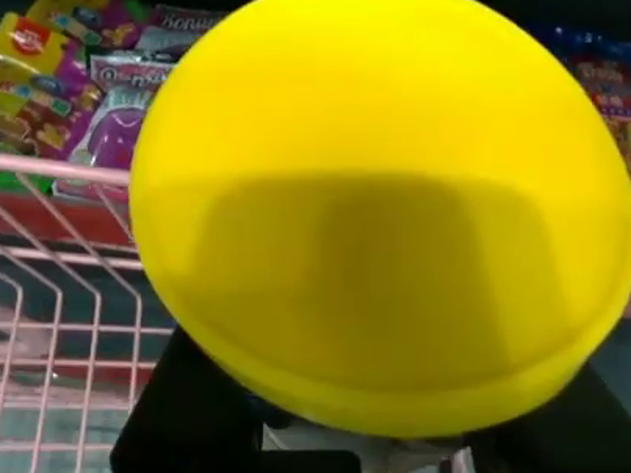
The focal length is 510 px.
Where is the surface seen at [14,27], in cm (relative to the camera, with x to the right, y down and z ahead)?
(-28.1, -19.5, 47.0)

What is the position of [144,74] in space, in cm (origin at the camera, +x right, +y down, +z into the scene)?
(-16.0, -15.1, 47.3)

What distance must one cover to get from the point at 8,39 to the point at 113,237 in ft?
0.723

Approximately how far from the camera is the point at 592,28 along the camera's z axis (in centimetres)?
56.8

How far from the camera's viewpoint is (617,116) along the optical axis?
0.522 meters

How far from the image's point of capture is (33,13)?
1.607 feet

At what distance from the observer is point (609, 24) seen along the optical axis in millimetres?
565

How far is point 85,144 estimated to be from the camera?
0.444 meters

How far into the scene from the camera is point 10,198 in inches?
16.52

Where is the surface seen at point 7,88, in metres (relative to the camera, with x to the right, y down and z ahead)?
(-0.277, -0.133, 0.453)

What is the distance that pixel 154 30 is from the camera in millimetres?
523

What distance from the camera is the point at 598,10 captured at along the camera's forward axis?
55.0 centimetres

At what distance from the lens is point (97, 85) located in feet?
1.558
